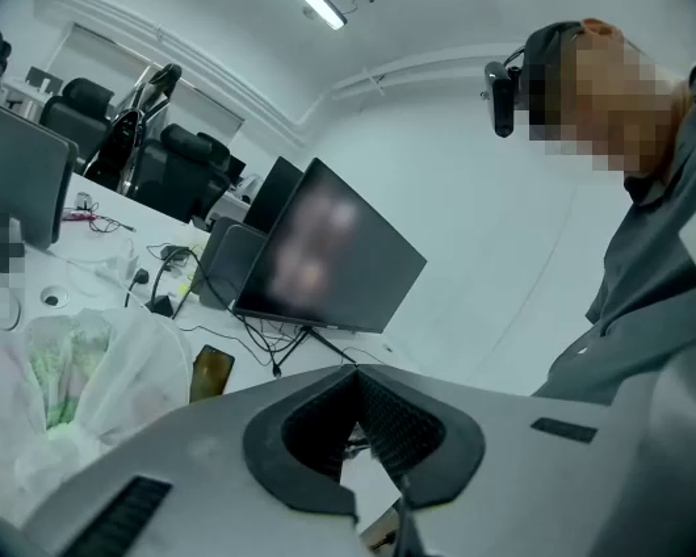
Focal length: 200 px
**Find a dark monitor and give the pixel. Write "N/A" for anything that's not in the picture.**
column 330, row 248

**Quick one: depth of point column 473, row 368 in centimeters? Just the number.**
83.2

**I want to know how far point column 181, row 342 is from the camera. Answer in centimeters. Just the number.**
24.8

